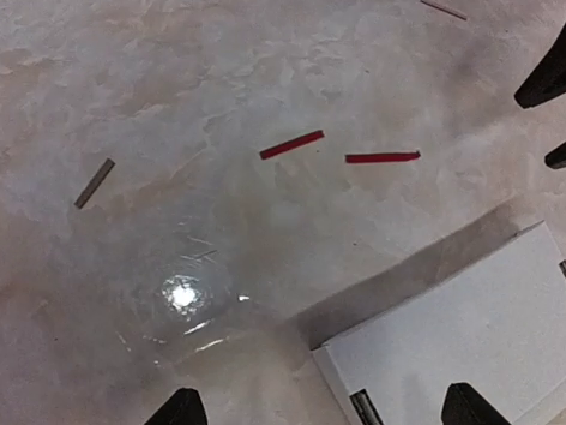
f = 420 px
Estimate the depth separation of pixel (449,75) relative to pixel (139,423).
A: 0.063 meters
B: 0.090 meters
A
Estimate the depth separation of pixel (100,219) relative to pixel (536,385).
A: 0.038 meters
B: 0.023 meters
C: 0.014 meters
A
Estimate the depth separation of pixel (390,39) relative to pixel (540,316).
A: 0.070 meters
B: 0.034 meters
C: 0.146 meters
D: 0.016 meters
A
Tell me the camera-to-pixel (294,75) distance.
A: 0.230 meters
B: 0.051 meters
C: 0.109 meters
A
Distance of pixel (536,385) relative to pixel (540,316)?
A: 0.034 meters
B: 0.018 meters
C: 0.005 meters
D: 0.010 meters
A
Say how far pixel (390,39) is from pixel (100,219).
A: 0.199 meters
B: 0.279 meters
A
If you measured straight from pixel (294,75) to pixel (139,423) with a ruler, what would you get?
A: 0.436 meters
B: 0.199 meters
B
